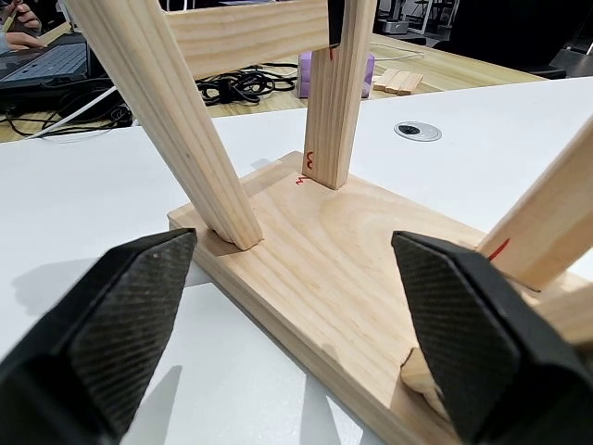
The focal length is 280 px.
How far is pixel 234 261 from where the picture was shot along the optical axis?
164 mm

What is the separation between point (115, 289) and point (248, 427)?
0.343ft

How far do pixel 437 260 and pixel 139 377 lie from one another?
3.05 inches

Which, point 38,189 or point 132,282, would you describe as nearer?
point 132,282

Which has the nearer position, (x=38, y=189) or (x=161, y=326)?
(x=161, y=326)

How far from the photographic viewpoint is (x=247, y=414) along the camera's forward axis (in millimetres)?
130

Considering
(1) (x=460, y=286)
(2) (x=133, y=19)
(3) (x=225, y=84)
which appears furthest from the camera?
(3) (x=225, y=84)

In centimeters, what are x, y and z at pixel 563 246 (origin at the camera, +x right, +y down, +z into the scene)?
(13.6, 0.9, 14.0)

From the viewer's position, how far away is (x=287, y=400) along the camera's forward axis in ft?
0.44

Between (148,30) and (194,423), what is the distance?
15.7 centimetres

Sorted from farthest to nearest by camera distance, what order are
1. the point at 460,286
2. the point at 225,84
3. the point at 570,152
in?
1. the point at 225,84
2. the point at 570,152
3. the point at 460,286

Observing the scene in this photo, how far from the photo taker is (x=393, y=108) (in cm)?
43.7

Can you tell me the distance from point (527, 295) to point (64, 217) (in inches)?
12.99

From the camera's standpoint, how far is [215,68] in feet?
0.40

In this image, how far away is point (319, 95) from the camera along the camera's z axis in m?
0.19

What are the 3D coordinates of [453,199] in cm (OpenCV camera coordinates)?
(15.0, -2.8, 26.3)

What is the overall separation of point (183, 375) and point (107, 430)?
94mm

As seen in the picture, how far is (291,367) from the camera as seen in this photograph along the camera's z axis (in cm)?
14.6

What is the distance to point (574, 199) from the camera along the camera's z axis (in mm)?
129

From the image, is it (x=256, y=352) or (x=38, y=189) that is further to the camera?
(x=38, y=189)

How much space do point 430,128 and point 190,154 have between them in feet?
1.19

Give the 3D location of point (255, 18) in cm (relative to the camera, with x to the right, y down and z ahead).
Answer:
(-1.7, -9.6, 12.7)

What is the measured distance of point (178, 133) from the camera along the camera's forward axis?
0.11 metres
